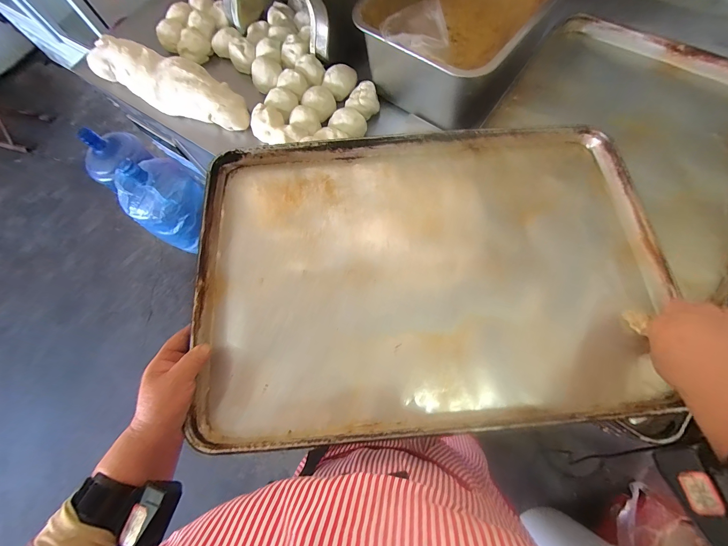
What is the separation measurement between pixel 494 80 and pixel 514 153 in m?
0.122

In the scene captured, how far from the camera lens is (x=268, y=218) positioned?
18.07 inches

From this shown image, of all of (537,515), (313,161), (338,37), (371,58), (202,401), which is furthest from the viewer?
(537,515)

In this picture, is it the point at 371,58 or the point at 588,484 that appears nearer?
the point at 371,58

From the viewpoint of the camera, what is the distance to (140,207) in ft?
3.823

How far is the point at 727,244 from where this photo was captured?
43.8cm

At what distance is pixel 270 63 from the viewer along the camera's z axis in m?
0.662

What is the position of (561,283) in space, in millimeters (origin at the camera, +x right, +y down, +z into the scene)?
(263, 15, 420)

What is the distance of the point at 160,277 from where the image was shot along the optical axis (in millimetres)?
1463

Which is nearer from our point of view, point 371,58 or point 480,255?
point 480,255

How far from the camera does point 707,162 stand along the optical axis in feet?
1.568

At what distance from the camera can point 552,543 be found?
806 mm

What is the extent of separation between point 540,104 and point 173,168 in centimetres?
127.9

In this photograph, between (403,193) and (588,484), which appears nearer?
(403,193)

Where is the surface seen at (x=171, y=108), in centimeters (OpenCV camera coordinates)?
(-42.3, -36.1, 69.3)

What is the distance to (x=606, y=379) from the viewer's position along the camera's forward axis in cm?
39.0

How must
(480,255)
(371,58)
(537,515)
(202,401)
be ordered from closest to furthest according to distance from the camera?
(202,401)
(480,255)
(371,58)
(537,515)

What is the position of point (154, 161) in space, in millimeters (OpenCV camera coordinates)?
(-813, -432, 1226)

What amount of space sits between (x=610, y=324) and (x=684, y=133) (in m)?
0.355

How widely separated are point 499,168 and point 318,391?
41.6cm

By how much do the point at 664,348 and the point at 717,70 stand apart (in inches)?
20.39

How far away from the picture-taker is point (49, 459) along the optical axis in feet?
4.462

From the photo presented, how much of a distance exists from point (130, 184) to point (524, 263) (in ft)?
4.480
